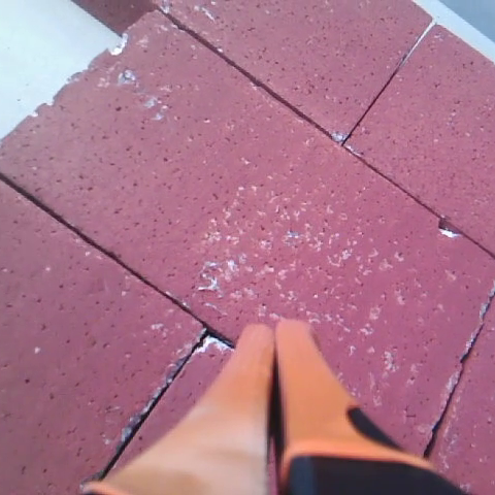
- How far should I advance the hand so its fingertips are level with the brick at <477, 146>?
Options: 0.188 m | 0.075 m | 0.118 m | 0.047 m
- 0.188 m
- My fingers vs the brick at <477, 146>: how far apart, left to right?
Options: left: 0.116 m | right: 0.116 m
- right: 0.116 m
